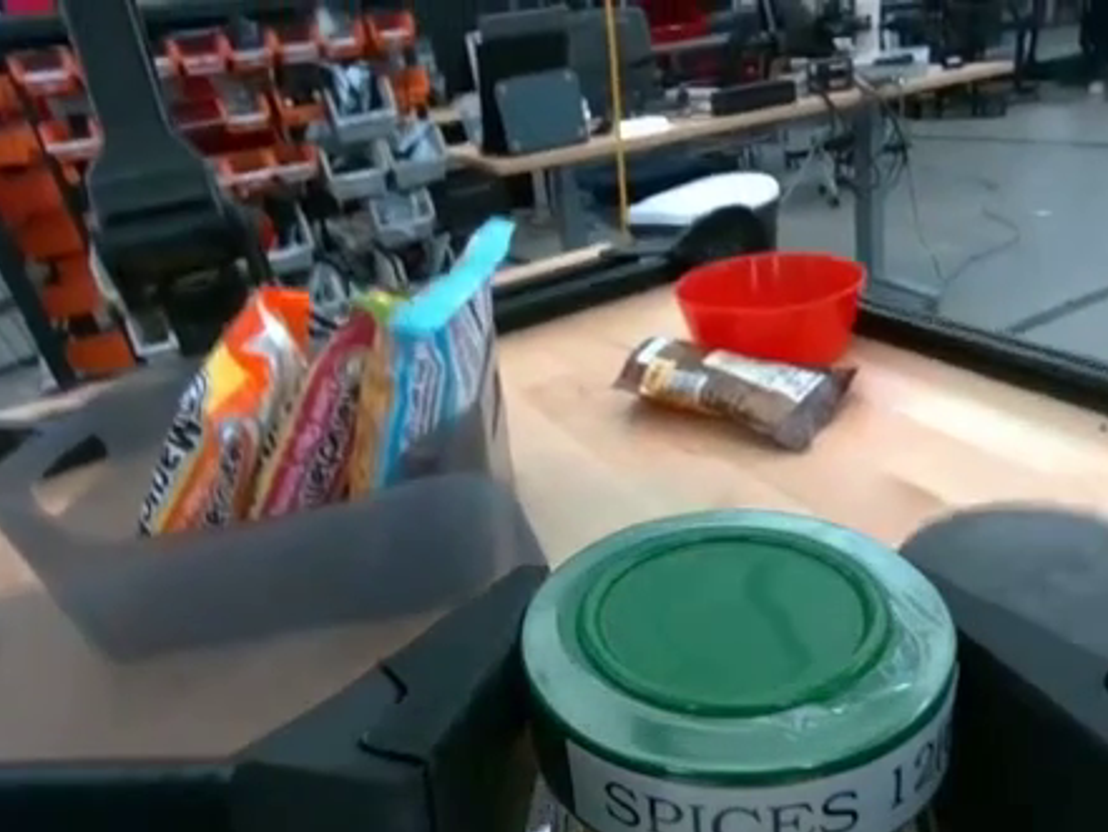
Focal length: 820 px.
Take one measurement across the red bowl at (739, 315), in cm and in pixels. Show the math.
Real span ≈ 11.4 cm
Opposite edges: (676, 292), (855, 314)
Apparent span = √((855 − 676)² + (314 − 292)²) = 180 px
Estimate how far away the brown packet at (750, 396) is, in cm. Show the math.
Real span ≈ 12.2 cm
Opposite edges: (620, 376), (835, 410)
Apparent span = √((835 − 620)² + (410 − 376)²) = 218 px
Depth = focal length × real span ÷ apparent span = 820 × 12.2 ÷ 218 = 45.9 cm
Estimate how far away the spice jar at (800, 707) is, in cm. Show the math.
Real span ≈ 3.7 cm
Opposite edges: (536, 707), (950, 707)
Apparent span = 950 − 536 = 414 px
Depth = focal length × real span ÷ apparent span = 820 × 3.7 ÷ 414 = 7.3 cm
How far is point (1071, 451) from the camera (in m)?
0.373
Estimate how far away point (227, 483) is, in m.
0.313
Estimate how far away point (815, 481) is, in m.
0.383
